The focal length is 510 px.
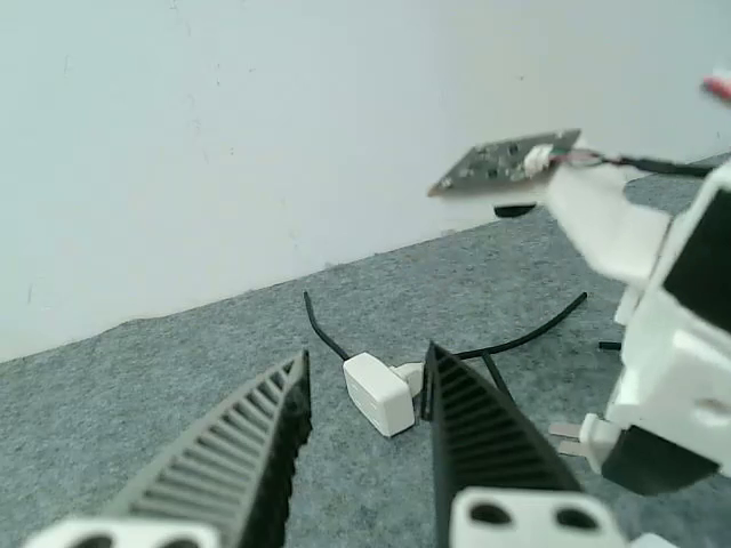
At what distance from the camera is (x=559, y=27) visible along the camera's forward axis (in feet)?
1.49

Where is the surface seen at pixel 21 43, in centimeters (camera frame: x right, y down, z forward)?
(-23.7, -15.9, 35.4)

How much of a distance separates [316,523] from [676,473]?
0.16 metres

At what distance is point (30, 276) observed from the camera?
415mm

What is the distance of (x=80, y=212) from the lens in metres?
0.41

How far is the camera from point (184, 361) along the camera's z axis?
15.44 inches

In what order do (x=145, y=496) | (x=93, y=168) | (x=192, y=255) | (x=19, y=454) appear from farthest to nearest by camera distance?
(x=192, y=255) > (x=93, y=168) > (x=19, y=454) > (x=145, y=496)

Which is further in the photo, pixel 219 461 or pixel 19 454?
pixel 19 454

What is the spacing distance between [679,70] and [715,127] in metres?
0.09

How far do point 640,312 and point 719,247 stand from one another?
0.105 feet

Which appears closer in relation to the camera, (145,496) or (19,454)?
(145,496)

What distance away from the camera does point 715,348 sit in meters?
0.13

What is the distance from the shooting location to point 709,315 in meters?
0.13

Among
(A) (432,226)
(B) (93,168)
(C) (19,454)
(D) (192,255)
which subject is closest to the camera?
(C) (19,454)

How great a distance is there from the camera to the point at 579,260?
0.42 meters

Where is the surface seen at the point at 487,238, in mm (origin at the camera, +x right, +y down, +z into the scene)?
(115, -34, 480)

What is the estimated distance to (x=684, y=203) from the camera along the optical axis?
469 millimetres

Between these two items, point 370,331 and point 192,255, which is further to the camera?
point 192,255

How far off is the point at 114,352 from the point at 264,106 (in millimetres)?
232

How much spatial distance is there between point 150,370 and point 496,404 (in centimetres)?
34.5

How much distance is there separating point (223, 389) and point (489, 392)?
28.0 cm

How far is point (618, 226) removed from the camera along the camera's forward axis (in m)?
0.16

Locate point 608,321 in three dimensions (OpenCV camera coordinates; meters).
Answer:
(0.162, 0.031, 0.343)
